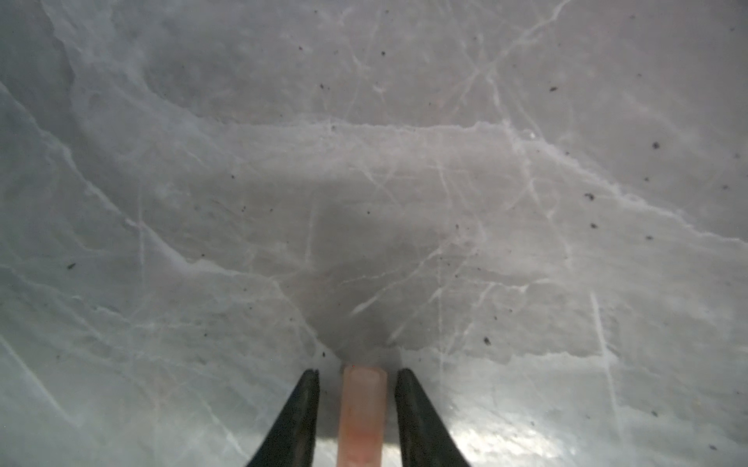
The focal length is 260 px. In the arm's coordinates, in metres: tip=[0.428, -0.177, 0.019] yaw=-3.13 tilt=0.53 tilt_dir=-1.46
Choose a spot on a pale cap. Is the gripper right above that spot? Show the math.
Pale cap: at (362, 408)
Going straight down, the gripper lands at: (356, 387)
Gap right in the image: about 0.003 m
Gap up in the image: about -0.004 m
Image right, in the arm's axes = (cos(yaw), sin(yaw)) = (cos(-3.13), sin(-3.13)) = (-1.000, -0.012)
Image up, in the arm's axes = (-sin(yaw), cos(yaw)) = (0.012, -1.000)
Move = gap right * image right + gap up * image up = 0.003 * (-1.000, -0.012) + (-0.004) * (0.012, -1.000) = (-0.003, 0.004) m
Goal = tip + move = (0.428, -0.177) + (-0.003, 0.004) = (0.425, -0.173) m
Distance to move = sqrt((-0.003)^2 + 0.004^2) = 0.005 m
Lined up (within 0.02 m)? 0.005 < 0.02, so yes
